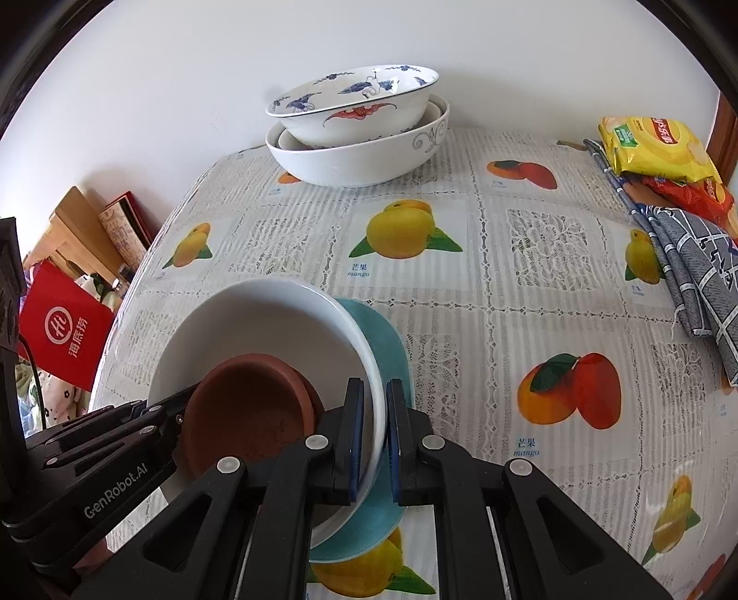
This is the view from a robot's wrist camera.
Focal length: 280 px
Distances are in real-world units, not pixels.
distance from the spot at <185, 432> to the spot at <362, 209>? 8.7 inches.
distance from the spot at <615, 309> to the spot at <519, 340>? 3.8 inches.
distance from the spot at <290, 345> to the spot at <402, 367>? 2.2 inches.
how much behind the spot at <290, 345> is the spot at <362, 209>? 4.2 inches.
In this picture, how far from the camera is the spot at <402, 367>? 5.0 inches.
